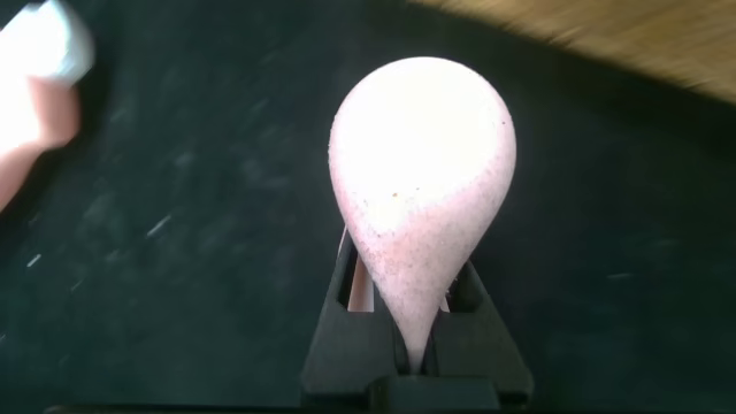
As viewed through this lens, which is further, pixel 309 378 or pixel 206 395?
pixel 206 395

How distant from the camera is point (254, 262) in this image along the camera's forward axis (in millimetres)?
181

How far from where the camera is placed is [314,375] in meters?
0.071

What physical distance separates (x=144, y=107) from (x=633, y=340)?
0.265 metres

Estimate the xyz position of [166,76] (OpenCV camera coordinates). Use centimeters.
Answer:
(-9.5, -6.4, 17.6)

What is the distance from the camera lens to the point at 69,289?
0.179 m

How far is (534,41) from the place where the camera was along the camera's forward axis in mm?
179

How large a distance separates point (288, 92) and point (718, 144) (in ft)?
0.700

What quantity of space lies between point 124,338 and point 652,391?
26.4cm

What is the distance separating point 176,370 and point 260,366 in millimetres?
41

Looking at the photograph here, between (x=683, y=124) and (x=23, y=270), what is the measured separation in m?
0.330

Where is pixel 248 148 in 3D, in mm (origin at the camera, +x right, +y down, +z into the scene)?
(-56, -30, 179)

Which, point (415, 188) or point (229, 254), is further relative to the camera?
point (229, 254)

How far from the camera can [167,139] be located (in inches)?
6.99

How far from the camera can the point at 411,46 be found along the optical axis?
0.585 feet

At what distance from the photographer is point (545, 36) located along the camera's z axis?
0.177 metres

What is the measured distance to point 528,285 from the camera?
0.185 meters

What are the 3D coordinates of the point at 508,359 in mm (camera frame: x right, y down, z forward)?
(29, 30, 76)

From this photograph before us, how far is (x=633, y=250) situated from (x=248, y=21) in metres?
0.218

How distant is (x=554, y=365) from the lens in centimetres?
18.5

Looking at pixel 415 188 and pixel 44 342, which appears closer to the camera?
pixel 415 188
